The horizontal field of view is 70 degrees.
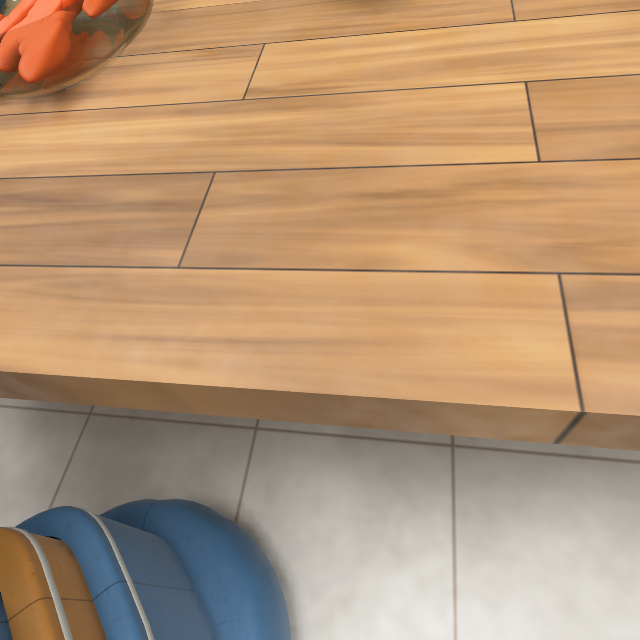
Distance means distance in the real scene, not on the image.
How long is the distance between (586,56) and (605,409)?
383 millimetres

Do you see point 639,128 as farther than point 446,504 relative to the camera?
No

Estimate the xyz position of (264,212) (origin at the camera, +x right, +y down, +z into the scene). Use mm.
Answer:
(-49, -95, 405)

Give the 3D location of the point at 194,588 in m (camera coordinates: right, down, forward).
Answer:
(-0.231, 0.494, 0.839)

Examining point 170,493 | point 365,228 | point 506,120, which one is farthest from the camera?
point 170,493

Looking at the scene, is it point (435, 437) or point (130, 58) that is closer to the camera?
point (130, 58)

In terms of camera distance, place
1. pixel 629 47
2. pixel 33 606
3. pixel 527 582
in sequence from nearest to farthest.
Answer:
pixel 629 47 → pixel 33 606 → pixel 527 582

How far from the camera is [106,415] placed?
1293 mm

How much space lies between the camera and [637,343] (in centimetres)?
28.8

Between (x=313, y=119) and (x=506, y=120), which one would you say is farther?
(x=313, y=119)

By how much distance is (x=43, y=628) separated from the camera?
49.8 cm

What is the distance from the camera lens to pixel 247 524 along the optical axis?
3.531 ft

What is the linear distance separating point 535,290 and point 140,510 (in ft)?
2.980

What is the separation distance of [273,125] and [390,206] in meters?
0.176

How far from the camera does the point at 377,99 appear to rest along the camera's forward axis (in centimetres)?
47.2

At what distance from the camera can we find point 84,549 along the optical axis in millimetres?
638

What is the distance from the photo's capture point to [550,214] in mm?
355

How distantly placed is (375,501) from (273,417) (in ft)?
2.638

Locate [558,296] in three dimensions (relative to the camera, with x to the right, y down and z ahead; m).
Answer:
(0.164, -0.016, 0.315)

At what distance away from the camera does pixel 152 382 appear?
0.327 m

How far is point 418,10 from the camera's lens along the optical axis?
22.07 inches

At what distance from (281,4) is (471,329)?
56.3 centimetres

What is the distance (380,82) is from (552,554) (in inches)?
38.29
